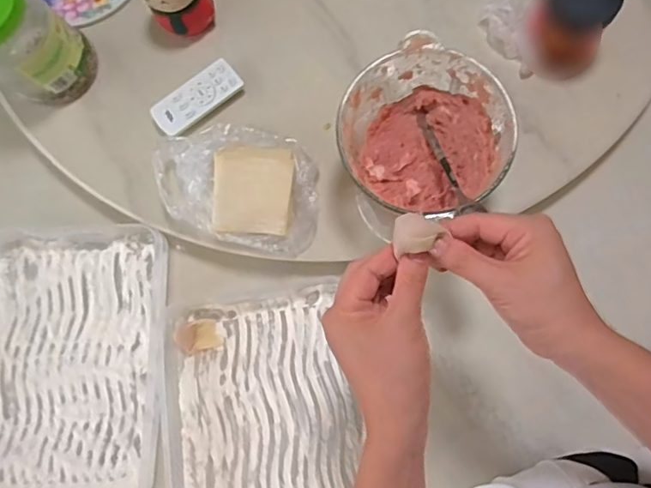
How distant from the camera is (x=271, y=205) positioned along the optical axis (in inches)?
22.66

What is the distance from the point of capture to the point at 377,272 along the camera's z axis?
36.2 centimetres

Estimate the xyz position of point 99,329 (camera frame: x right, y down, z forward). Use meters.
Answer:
(-0.258, 0.098, 0.668)

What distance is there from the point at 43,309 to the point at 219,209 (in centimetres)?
26.4

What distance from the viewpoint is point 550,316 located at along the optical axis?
31.6 centimetres

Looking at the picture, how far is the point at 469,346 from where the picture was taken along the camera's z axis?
606 millimetres

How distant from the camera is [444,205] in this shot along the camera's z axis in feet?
1.799

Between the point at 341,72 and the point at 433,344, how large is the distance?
345mm

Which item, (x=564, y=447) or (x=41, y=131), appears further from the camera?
(x=41, y=131)

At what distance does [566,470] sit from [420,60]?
1.360 ft

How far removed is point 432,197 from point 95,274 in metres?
0.413

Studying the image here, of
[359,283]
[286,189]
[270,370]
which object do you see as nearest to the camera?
[359,283]

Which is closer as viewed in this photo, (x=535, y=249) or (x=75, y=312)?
(x=535, y=249)

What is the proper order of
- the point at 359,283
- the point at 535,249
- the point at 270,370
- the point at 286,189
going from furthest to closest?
the point at 270,370
the point at 286,189
the point at 359,283
the point at 535,249

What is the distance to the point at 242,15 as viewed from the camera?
66.7 centimetres

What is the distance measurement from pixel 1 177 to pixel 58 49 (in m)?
0.208

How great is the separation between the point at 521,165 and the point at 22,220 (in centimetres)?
61.1

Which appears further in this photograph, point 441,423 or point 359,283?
point 441,423

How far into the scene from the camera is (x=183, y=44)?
669 mm

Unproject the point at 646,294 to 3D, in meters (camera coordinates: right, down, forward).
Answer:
(0.397, 0.064, 0.610)

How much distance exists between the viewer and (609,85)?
0.588 metres

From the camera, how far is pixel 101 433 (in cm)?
65.1

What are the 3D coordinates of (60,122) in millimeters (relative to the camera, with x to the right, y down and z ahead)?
(-310, -147, 672)
